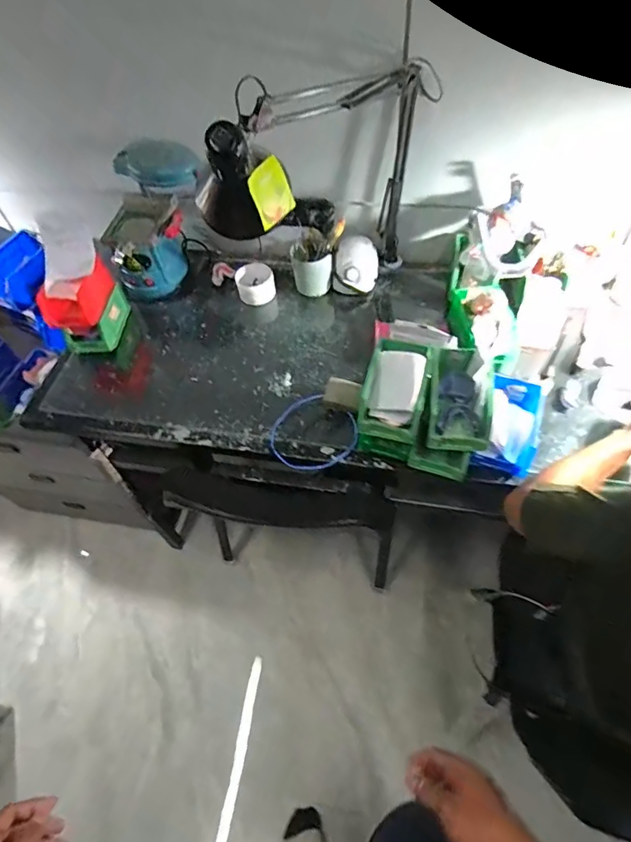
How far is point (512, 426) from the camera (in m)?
0.824
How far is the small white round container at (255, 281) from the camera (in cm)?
117.4
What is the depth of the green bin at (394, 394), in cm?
83.6
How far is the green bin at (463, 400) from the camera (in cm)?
81.6
